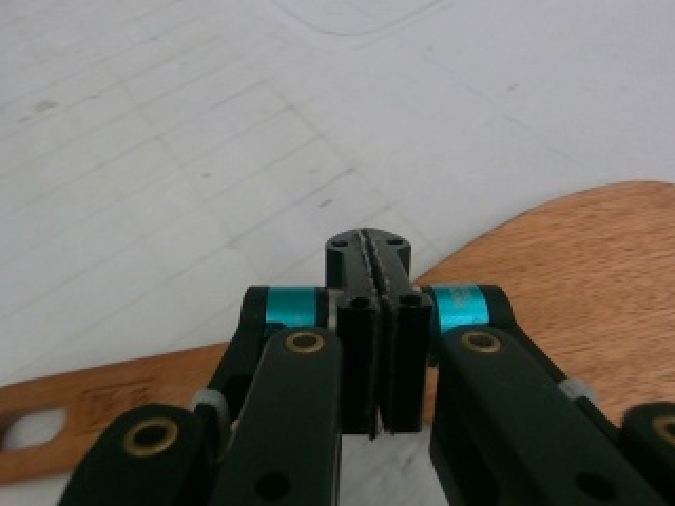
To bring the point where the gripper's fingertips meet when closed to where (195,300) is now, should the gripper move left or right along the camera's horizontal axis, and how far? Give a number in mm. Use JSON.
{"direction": "left", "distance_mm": 46}

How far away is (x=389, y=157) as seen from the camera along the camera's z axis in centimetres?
16.0

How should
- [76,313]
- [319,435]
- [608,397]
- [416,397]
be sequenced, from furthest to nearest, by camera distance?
[76,313] > [608,397] > [416,397] > [319,435]

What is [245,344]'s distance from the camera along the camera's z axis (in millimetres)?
76

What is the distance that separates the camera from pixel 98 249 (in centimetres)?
14.5

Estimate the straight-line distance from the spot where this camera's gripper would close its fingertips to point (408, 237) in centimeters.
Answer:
3.8

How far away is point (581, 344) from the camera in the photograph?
0.124 metres

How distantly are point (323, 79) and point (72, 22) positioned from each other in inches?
5.11

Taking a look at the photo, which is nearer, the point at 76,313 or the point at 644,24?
the point at 76,313

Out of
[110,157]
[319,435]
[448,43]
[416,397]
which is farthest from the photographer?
[448,43]

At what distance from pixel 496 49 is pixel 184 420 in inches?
7.37

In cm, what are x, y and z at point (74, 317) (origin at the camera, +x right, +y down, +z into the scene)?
(-7.9, 1.9, 13.3)

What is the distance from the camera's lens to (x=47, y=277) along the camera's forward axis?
14.0cm

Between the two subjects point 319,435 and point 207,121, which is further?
point 207,121

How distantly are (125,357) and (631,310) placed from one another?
5.55 inches

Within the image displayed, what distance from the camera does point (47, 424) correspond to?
118 mm

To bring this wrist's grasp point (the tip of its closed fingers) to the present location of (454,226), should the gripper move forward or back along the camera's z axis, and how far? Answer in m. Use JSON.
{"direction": "forward", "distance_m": 0.033}

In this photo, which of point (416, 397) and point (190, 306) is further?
point (190, 306)

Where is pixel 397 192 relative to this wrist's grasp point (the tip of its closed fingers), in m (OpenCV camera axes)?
(0.016, -0.026, 0.040)

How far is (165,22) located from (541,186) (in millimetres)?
177

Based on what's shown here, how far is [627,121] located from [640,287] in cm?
6.8

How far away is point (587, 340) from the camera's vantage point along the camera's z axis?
0.408 ft

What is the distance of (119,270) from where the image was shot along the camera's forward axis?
14.1 centimetres

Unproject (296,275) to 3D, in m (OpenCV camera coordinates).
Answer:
(-0.013, 0.007, 0.138)

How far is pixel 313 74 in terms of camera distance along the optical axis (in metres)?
0.184

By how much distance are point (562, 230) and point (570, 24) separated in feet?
0.355

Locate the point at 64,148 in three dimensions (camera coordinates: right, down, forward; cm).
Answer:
(-10.4, -4.0, 16.8)
